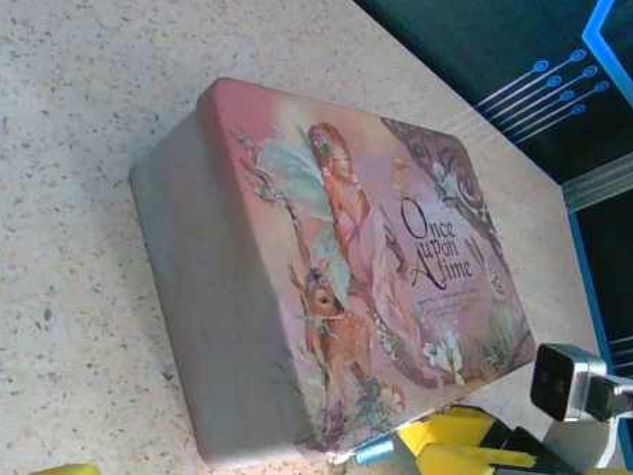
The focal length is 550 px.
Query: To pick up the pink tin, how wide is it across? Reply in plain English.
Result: The real-world width of the pink tin is close to 17.6 centimeters.
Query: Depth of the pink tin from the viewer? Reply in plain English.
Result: From the viewpoint of this photo, the pink tin is 26.2 centimeters away.
